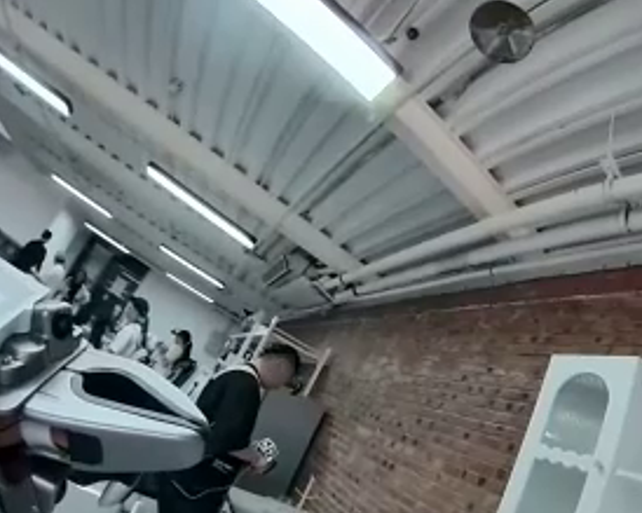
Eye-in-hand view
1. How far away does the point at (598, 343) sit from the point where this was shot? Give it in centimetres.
107.3 cm
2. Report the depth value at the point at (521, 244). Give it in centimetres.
150.6 cm
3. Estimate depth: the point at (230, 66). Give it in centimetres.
233.5 cm
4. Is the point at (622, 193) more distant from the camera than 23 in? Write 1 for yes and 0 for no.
1
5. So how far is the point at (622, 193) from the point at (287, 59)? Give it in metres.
1.814 m
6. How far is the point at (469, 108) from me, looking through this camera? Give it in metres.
1.576 m
